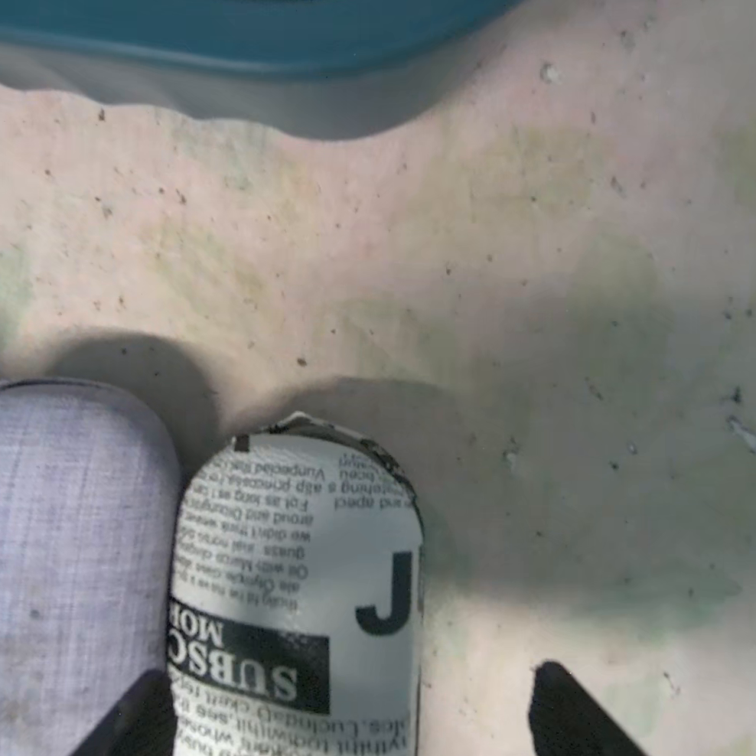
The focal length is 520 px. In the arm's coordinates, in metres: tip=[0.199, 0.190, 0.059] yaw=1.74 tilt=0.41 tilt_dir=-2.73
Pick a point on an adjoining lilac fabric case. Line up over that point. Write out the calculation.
Adjoining lilac fabric case: pixel (43, 555)
Spot straight below the gripper: (342, 653)
Offset right in the picture ≈ -0.069 m
Offset up in the picture ≈ 0.013 m
Picture right, in the arm's axes = (cos(yaw), sin(yaw)) = (cos(1.74), sin(1.74)) = (-0.168, 0.986)
Picture up, in the arm's axes = (-sin(yaw), cos(yaw)) = (-0.986, -0.168)
Move = offset right * picture right + offset up * picture up = -0.069 * (-0.168, 0.986) + 0.013 * (-0.986, -0.168) = (-0.001, -0.070) m
Goal = tip + move = (0.199, 0.190) + (-0.001, -0.070) = (0.198, 0.120) m
Length of the move = sqrt((-0.001)^2 + (-0.070)^2) = 0.070 m
Lined up before the move (within 0.02 m)? 0.070 >= 0.02, so no
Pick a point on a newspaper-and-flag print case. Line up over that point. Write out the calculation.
Newspaper-and-flag print case: pixel (298, 592)
Spot straight below the gripper: (342, 653)
Offset right in the picture ≈ -0.009 m
Offset up in the picture ≈ 0.011 m
Picture right, in the arm's axes = (cos(yaw), sin(yaw)) = (cos(1.74), sin(1.74)) = (-0.168, 0.986)
Picture up, in the arm's axes = (-sin(yaw), cos(yaw)) = (-0.986, -0.168)
Move = offset right * picture right + offset up * picture up = -0.009 * (-0.168, 0.986) + 0.011 * (-0.986, -0.168) = (-0.009, -0.011) m
Goal = tip + move = (0.199, 0.190) + (-0.009, -0.011) = (0.190, 0.179) m
Length of the move = sqrt((-0.009)^2 + (-0.011)^2) = 0.014 m
Lined up before the move (within 0.02 m)? 0.014 < 0.02, so yes
